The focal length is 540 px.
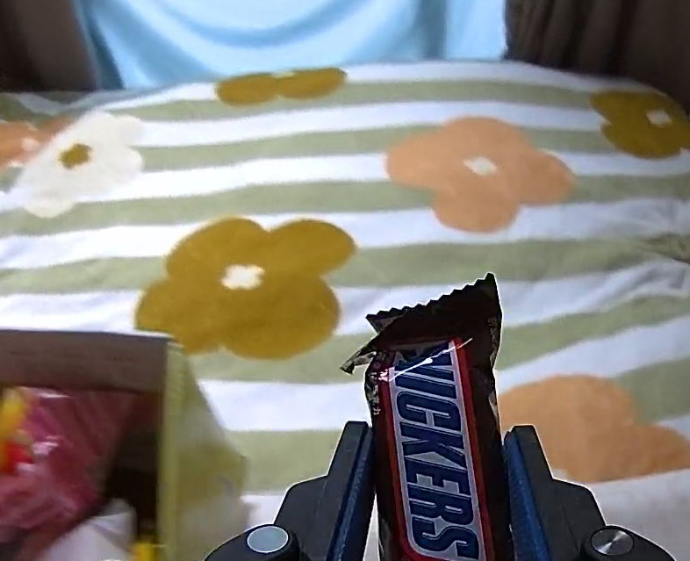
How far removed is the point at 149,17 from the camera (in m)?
1.15

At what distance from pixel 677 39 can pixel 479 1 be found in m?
0.47

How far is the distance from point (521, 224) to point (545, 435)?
1.200 ft

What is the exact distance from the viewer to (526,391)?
1.694 ft

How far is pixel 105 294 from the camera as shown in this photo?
2.321 feet

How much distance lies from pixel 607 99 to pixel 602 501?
0.94 m

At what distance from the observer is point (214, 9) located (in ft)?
3.73

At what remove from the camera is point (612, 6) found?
3.166ft

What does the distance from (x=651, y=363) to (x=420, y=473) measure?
20.40 inches

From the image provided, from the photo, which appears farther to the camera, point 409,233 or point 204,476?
point 409,233

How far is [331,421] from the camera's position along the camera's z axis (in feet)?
1.82

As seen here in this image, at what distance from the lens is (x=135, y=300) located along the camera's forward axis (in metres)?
0.69

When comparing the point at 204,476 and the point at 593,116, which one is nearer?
the point at 204,476

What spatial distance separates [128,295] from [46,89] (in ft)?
3.05

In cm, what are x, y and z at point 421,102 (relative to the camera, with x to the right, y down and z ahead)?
(13.5, -33.3, 96.6)

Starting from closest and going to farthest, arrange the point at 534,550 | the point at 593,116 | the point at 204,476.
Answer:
the point at 534,550 → the point at 204,476 → the point at 593,116

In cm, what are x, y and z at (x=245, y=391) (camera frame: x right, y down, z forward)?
(-11.2, 11.9, 58.3)

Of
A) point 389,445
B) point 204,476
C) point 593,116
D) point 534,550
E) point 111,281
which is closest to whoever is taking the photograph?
point 534,550

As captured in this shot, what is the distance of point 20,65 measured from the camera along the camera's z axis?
117.6 cm

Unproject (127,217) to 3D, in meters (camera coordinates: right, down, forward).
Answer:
(-0.353, -0.102, 0.822)

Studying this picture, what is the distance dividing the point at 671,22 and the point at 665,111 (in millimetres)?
232

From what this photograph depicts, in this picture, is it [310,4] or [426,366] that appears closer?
[426,366]

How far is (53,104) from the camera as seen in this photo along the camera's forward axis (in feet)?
3.87
